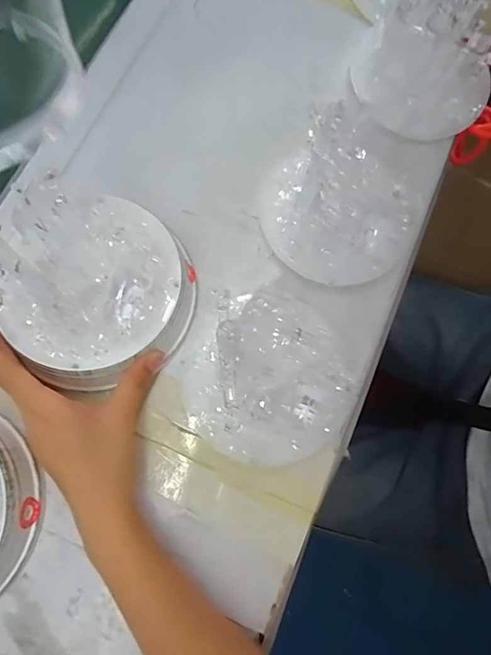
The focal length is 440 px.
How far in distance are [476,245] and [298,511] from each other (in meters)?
0.417

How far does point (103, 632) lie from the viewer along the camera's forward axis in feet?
0.992

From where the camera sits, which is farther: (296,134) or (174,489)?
(296,134)

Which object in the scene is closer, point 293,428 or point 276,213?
point 293,428

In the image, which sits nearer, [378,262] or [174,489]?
[174,489]

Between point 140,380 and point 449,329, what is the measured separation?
0.431m

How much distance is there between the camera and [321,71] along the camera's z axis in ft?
1.385

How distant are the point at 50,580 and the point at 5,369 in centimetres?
15.2

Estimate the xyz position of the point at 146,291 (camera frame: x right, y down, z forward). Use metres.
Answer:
(-0.071, -0.026, 0.319)

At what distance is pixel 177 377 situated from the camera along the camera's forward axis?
34.5 cm

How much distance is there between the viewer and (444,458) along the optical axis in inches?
20.20

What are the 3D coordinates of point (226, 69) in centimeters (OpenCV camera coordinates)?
(-1.9, -25.2, 43.3)

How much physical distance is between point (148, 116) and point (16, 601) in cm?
40.5

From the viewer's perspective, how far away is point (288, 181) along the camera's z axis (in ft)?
1.263

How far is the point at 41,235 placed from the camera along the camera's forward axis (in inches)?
12.89

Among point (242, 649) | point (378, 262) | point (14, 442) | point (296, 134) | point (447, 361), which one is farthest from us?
point (447, 361)

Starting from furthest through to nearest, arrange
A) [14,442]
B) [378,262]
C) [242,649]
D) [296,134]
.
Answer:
[296,134], [378,262], [14,442], [242,649]

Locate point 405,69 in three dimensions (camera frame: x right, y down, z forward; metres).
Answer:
(0.143, -0.231, 0.397)

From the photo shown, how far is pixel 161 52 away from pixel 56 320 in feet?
0.973

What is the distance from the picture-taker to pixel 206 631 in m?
0.279

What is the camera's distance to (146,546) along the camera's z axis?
0.932 ft

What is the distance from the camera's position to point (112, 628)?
305 millimetres

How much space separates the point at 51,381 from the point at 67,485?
0.268ft
